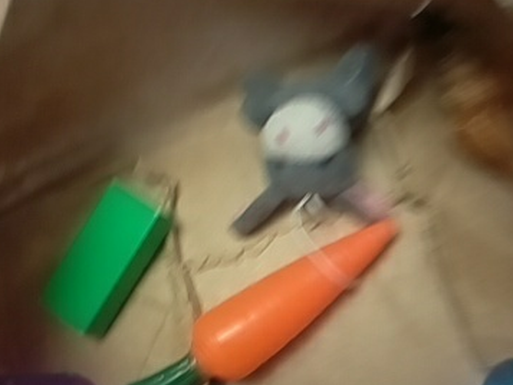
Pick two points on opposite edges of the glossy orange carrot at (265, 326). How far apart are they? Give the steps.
True span: about 2.8 cm
Opposite edges: (244, 291), (280, 350)
Apparent span = sqrt((280 - 244)^2 + (350 - 291)^2) = 69 px
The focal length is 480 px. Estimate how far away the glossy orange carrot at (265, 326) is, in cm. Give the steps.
Depth = focal length * true span / apparent span = 480 * 2.8 / 69 = 19.5 cm
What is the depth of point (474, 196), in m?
0.214
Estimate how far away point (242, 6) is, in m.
0.195
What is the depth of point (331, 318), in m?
0.207
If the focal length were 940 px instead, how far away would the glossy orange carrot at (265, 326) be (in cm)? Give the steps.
Depth = focal length * true span / apparent span = 940 * 2.8 / 69 = 38.1 cm
